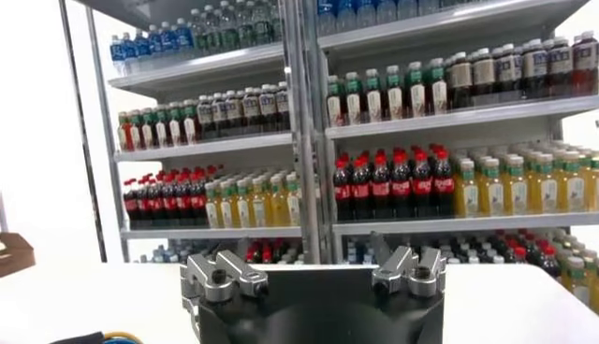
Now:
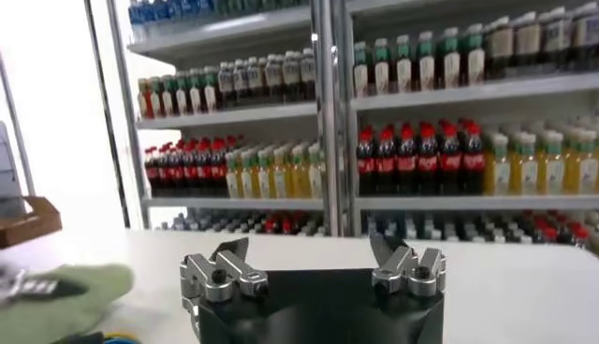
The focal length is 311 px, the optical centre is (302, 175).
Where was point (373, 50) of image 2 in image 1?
[345, 83]
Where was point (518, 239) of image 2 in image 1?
[492, 259]
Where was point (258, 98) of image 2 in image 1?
[236, 129]
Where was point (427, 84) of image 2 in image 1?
[396, 113]
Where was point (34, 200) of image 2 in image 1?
[7, 237]
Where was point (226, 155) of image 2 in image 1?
[206, 185]
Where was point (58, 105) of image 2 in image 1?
[37, 138]
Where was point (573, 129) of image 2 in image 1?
[532, 152]
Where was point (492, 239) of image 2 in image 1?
[467, 260]
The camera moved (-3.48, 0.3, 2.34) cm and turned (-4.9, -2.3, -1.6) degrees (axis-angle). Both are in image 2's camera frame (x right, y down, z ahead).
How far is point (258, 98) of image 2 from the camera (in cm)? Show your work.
In image 1: (236, 129)
Lens distortion: small
Without the rotation = (236, 129) rotated by (4.9, 2.3, 1.6) degrees = (250, 100)
Parallax in x = 250 - 258 = -8 px, too small to triangulate
Estimated depth ≈ 123.5 cm
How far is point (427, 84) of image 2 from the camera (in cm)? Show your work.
In image 1: (396, 113)
Lens distortion: small
Without the rotation = (396, 113) rotated by (4.9, 2.3, 1.6) degrees = (414, 87)
Parallax in x = 414 - 427 = -13 px
Pixels from centre = 414 - 302 = 112 px
Depth = (focal length × move right - pixels from centre × move ahead) / parallax = (311 × (-3.48) - 112 × 2.34) / (-13) = (-1082.28 - 262.08) / (-13) = -1344.36 / (-13) = 103.4 cm
